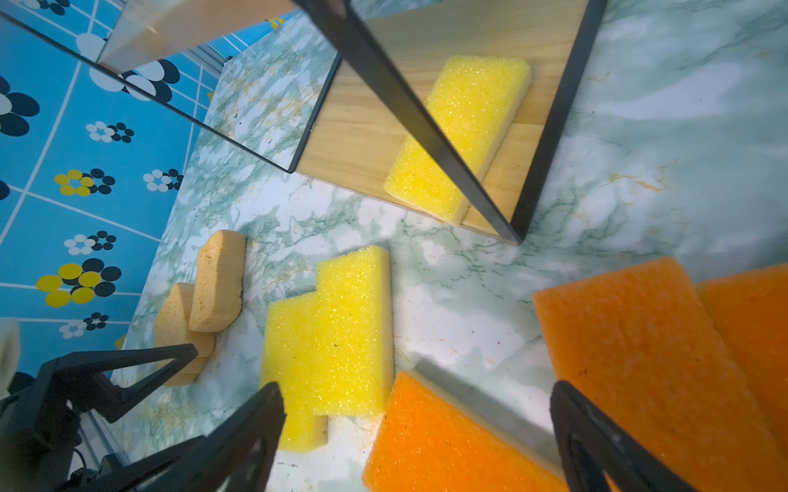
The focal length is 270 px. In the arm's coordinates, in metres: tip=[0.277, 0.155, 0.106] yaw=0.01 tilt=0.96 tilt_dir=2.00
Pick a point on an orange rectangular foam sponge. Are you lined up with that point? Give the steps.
Orange rectangular foam sponge: at (636, 345)
Going straight down, the gripper lands at: (491, 376)
Error right in the picture ≈ 0.074 m
Error up in the picture ≈ 0.015 m
Picture right, in the arm's axes = (cos(yaw), sin(yaw)) = (cos(0.01), sin(0.01)) = (1.000, 0.010)
Picture up, in the arm's axes = (-sin(yaw), cos(yaw)) = (-0.010, 1.000)
Move = error right × picture right + error up × picture up = 0.074 × (1.000, 0.010) + 0.015 × (-0.010, 1.000) = (0.074, 0.016) m
New position = tip + move = (0.277, 0.155) + (0.074, 0.016) = (0.351, 0.171) m
Length of the move = √(0.074² + 0.016²) = 0.076 m
Lined up (within 0.02 m)? 0.076 ≥ 0.02, so no
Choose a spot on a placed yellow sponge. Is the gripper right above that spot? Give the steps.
Placed yellow sponge: at (354, 349)
Going straight down, the gripper lands at: (491, 376)
Error right in the picture ≈ -0.097 m
Error up in the picture ≈ 0.016 m
Picture right, in the arm's axes = (cos(yaw), sin(yaw)) = (cos(0.01), sin(0.01)) = (1.000, 0.010)
Picture up, in the arm's axes = (-sin(yaw), cos(yaw)) = (-0.010, 1.000)
Move = error right × picture right + error up × picture up = -0.097 × (1.000, 0.010) + 0.016 × (-0.010, 1.000) = (-0.097, 0.015) m
New position = tip + move = (0.277, 0.155) + (-0.097, 0.015) = (0.180, 0.170) m
Length of the move = √((-0.097)² + 0.015²) = 0.098 m
Lined up (within 0.02 m)? 0.098 ≥ 0.02, so no
